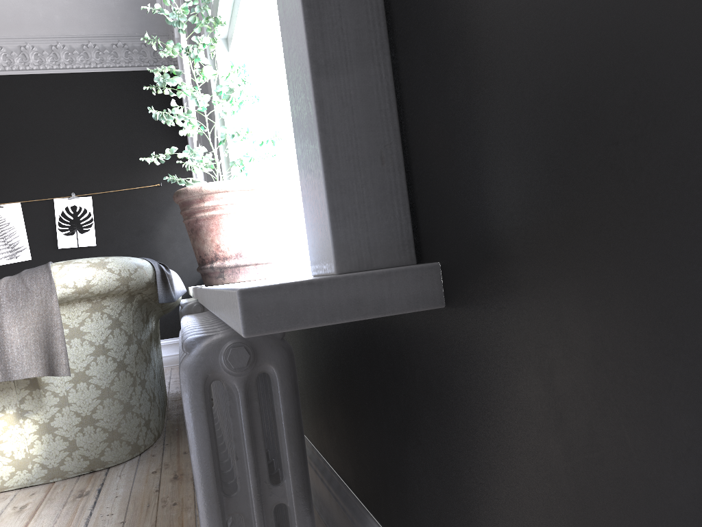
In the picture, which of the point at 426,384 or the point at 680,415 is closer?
the point at 680,415

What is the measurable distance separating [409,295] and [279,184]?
1.82m

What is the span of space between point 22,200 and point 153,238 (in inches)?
57.7

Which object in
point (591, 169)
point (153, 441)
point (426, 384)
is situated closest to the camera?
point (591, 169)

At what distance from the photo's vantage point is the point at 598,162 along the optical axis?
54 centimetres

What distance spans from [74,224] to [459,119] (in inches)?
276

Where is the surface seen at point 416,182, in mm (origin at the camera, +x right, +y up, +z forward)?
(101, 144, 937)

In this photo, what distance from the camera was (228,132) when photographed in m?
2.05

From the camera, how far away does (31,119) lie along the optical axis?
687 cm

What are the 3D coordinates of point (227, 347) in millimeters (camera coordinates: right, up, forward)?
(-259, -150, 1270)

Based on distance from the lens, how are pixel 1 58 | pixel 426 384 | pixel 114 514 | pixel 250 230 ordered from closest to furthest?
pixel 426 384 → pixel 250 230 → pixel 114 514 → pixel 1 58

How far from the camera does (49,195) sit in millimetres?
6913

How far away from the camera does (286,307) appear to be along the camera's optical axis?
0.83 meters

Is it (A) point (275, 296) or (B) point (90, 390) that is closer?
(A) point (275, 296)

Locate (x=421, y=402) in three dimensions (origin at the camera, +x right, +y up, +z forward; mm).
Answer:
(121, -215, 1033)

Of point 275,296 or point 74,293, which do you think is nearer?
point 275,296

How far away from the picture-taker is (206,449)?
127 centimetres

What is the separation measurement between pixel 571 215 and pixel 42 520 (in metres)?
2.79

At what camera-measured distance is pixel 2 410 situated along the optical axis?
10.1 ft

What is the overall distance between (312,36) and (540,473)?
69 centimetres

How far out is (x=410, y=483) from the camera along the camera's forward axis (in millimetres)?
1143

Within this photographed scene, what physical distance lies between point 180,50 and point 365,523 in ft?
5.78

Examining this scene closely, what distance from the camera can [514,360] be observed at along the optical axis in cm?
72
